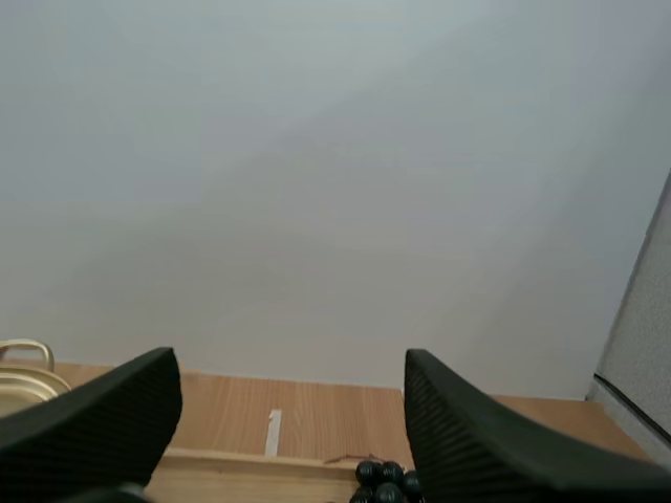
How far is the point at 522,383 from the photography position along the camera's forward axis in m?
0.549

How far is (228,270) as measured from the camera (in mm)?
478

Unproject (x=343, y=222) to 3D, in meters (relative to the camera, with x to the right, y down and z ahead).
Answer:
(0.006, -0.038, 0.467)

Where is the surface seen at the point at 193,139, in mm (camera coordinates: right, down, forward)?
(-153, -122, 427)

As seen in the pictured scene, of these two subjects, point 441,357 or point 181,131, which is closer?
point 181,131

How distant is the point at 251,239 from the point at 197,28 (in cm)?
22.0

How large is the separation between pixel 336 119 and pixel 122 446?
39.2 cm

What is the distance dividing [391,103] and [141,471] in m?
0.408

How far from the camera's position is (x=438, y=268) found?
0.492 metres

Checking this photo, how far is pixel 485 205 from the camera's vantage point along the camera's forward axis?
0.471 metres

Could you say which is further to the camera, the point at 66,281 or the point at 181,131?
the point at 66,281

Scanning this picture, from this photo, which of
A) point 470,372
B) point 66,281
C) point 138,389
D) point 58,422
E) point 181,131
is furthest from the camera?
point 470,372

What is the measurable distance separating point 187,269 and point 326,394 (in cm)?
22.9

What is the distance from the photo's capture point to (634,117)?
0.448 metres

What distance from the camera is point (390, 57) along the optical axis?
16.24 inches

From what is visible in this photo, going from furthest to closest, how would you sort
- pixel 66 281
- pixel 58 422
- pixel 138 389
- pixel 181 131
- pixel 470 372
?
pixel 470 372, pixel 66 281, pixel 181 131, pixel 138 389, pixel 58 422

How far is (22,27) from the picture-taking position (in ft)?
1.257

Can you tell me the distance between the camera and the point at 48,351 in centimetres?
38.2

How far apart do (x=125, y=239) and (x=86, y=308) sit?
4.14 inches

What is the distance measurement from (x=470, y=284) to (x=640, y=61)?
0.299 meters

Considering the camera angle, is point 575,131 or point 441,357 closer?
point 575,131

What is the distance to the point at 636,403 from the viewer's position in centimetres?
49.3

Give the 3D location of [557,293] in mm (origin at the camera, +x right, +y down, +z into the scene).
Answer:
(278, 49, 512)
